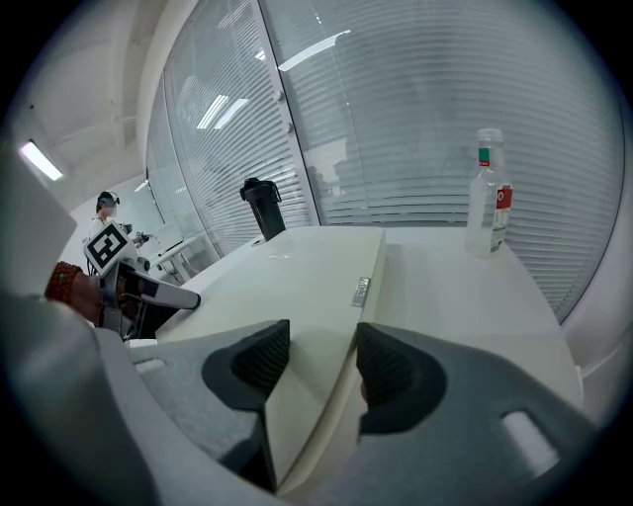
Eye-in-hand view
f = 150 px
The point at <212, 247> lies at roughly 120.1 centimetres from the camera.
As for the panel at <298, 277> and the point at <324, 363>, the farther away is the panel at <298, 277>.
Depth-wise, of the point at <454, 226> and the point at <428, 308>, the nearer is the point at <428, 308>.
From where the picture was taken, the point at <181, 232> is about 145.9 centimetres away.
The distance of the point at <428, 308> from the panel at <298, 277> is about 17.0 centimetres.
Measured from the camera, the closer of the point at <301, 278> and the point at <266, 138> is the point at <301, 278>.
